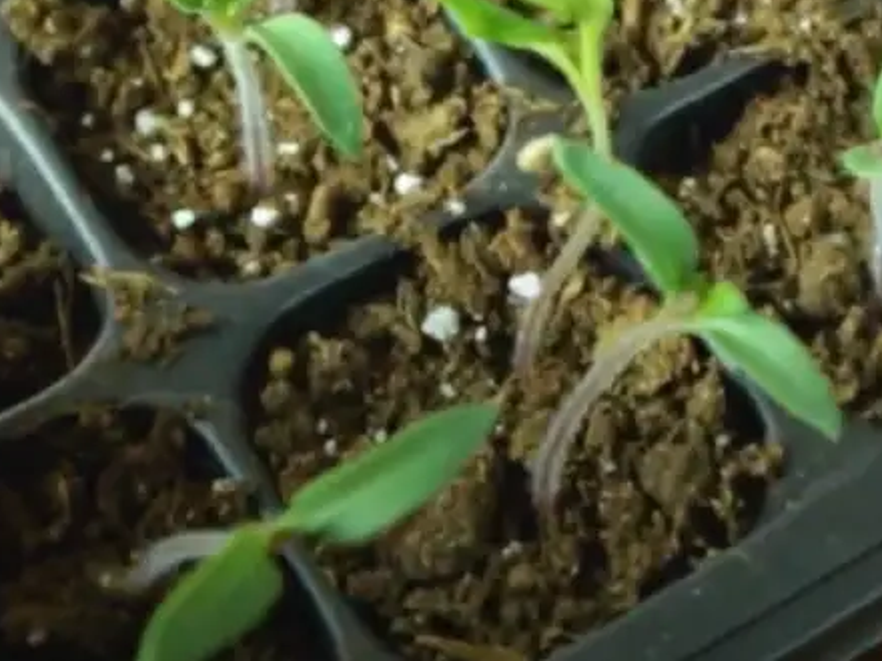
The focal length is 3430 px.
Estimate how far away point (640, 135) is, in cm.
30.7
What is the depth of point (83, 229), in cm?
29.9
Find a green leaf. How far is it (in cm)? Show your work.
Location: (391, 477)
Opposite edges: (285, 527), (496, 413)
Span in pixels = sqrt((496 - 285)**2 + (527 - 413)**2) = 240 px
Real span ~ 1.8 cm
Distance = focal length * real span / span in pixels = 3430 * 1.8 / 240 = 25.7 cm
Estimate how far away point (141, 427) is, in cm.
29.0
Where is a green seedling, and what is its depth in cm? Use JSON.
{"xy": [552, 45], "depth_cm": 28.0}
